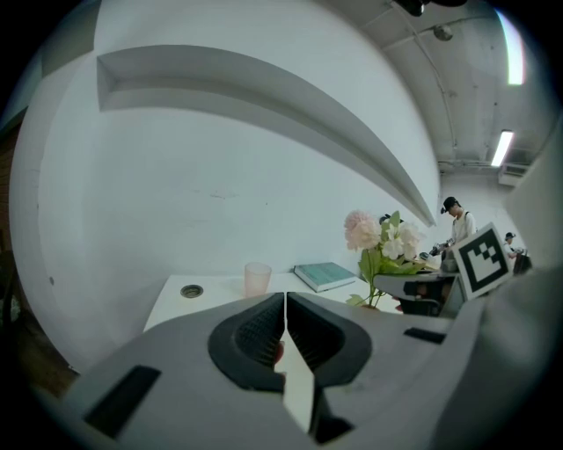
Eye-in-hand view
Q1. Tell me the distance from the viewpoint to the spot at 287,206.
A1. 535 mm

Q2. please estimate depth for the spot at 370,136
A2. 537 mm

Q3. The spot at 307,182 or the spot at 248,112, farther from camera?
A3. the spot at 307,182

Q4. How far would I have to move to get from the spot at 305,103 to the spot at 370,136 in a straight line?
A4. 379 mm

Q5. Give me the depth of the spot at 300,104.
A5. 438 mm

Q6. distance camera the spot at 369,288
A6. 503 mm

